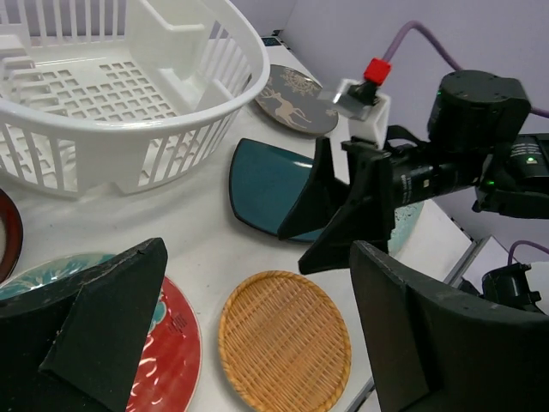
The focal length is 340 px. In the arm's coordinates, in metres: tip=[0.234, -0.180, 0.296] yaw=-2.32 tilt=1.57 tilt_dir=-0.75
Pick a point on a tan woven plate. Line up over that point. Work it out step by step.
Tan woven plate: pixel (285, 345)
Where the gripper would land: (158, 377)
Offset right in the picture ~ 0.146 m
Offset up in the picture ~ 0.051 m
Picture right, in the arm's axes = (cos(yaw), sin(yaw)) = (cos(-2.32), sin(-2.32)) = (-0.681, -0.732)
Picture up, in the arm's axes = (-sin(yaw), cos(yaw)) = (0.732, -0.681)
Move = offset right * picture right + offset up * picture up = 0.146 * (-0.681, -0.732) + 0.051 * (0.732, -0.681) = (-0.062, -0.142) m
Target = tip + move = (0.234, -0.180) + (-0.062, -0.142) = (0.172, -0.322) m
Length of the move = sqrt((-0.062)**2 + (-0.142)**2) = 0.155 m
Lined up to begin with (within 0.02 m)? 0.155 >= 0.02, so no
